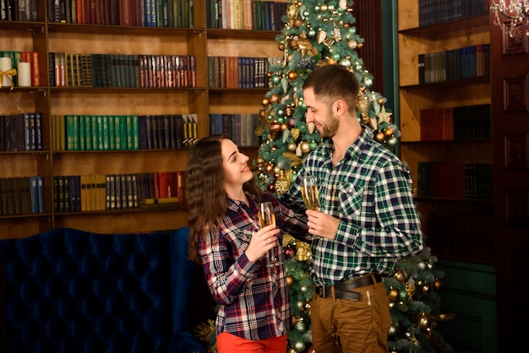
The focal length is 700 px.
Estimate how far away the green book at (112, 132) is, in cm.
488.3
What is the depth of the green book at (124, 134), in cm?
491.0
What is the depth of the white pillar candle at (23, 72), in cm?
460.2
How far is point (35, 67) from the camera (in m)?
4.656
